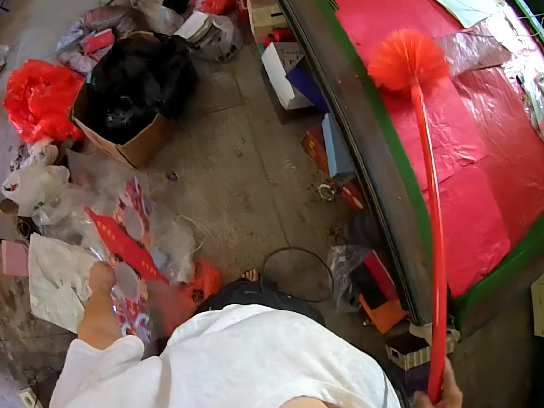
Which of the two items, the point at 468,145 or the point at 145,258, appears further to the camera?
the point at 145,258

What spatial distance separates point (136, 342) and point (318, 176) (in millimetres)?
1279

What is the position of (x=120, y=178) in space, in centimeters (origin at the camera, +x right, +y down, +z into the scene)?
(-73.9, -11.8, 131.5)

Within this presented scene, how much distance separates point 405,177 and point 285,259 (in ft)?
2.604

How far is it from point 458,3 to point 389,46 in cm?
65.7

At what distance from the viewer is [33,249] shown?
107.9 cm

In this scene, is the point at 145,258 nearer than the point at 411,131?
No

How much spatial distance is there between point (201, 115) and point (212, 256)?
74.4 centimetres

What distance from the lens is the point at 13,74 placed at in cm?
128.6

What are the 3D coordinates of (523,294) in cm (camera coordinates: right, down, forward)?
(167.0, 63.0, 139.0)

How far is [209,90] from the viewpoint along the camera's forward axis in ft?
5.030

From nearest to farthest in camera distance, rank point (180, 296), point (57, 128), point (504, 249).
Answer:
1. point (504, 249)
2. point (180, 296)
3. point (57, 128)

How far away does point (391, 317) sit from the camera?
1238mm

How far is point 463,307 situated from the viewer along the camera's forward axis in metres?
0.635

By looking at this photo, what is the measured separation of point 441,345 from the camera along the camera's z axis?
1.154 feet

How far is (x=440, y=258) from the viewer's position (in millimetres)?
423

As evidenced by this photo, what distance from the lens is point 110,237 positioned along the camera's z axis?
0.703m

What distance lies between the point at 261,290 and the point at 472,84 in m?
0.889

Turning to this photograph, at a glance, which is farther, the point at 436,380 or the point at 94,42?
the point at 94,42

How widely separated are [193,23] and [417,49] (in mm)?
1327

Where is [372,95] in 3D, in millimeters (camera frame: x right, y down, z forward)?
(248, -267, 670)

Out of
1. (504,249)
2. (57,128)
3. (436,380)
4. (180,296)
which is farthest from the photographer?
(57,128)

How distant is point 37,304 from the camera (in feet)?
3.557
